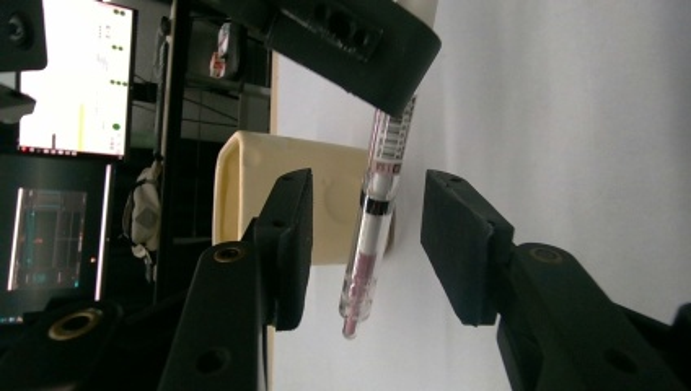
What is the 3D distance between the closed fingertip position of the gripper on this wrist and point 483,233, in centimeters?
4.0

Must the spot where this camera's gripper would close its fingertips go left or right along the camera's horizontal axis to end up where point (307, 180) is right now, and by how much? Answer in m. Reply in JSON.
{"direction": "left", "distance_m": 0.022}

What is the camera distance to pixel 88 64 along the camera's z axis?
124.4 cm

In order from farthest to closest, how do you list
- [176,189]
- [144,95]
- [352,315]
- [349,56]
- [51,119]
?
[144,95] → [51,119] → [176,189] → [352,315] → [349,56]

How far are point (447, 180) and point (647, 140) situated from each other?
9.2 centimetres

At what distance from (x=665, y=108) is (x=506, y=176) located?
0.222 ft

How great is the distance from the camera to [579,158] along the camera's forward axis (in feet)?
0.498

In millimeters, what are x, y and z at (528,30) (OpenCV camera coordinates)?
(92, -84, 177)

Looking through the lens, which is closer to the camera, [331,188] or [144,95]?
[331,188]

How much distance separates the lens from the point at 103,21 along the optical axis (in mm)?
1268

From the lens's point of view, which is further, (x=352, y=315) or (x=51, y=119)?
(x=51, y=119)

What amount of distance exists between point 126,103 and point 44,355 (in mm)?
1514

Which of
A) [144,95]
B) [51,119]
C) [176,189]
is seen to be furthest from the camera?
[144,95]

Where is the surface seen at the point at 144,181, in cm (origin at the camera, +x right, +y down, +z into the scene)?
(-61.5, -4.3, 107.2)

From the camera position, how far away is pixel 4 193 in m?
1.243

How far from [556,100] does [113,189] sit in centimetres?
150.4

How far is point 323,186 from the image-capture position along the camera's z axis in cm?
22.7

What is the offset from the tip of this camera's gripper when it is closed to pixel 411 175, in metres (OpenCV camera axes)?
(0.036, -0.016, 0.135)

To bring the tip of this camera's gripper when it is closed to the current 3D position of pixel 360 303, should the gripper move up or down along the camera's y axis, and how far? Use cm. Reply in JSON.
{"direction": "down", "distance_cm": 3.8}

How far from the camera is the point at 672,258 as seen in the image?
0.402ft

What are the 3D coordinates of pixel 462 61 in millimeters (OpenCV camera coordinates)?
(70, -82, 214)

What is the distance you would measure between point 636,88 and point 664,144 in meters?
0.024

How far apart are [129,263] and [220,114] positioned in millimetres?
806

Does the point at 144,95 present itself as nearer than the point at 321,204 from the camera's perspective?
No

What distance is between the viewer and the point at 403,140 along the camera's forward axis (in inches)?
4.34

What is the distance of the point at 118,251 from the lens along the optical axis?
4.252 feet

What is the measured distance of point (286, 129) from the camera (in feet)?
1.491
